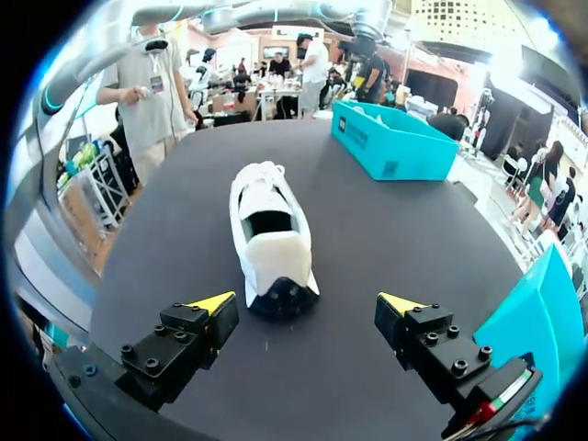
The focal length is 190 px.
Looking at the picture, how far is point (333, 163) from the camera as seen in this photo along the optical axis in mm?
508

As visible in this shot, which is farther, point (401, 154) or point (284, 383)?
point (401, 154)

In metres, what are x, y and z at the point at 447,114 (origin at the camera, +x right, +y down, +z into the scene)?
(1.626, -1.295, 1.513)

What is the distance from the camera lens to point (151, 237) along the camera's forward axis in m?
0.289

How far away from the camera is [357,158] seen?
52.6 centimetres

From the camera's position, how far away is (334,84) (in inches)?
112.03

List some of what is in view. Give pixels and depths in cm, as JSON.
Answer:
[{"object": "sneaker", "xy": [269, 235], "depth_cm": 15.9}]

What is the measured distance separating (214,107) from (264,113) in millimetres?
716

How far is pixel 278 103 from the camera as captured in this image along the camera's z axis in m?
2.368

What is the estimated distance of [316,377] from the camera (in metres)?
0.169

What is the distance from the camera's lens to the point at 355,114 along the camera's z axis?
487 mm

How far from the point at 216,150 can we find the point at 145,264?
17.80 inches

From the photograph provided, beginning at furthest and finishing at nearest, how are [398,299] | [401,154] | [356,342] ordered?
1. [401,154]
2. [356,342]
3. [398,299]

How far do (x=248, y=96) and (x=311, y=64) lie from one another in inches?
36.73

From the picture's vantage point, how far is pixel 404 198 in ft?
1.370

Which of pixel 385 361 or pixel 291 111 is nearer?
pixel 385 361

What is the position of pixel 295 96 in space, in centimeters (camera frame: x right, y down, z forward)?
(-16.7, -180.8, 224.6)

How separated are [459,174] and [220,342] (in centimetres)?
190.3
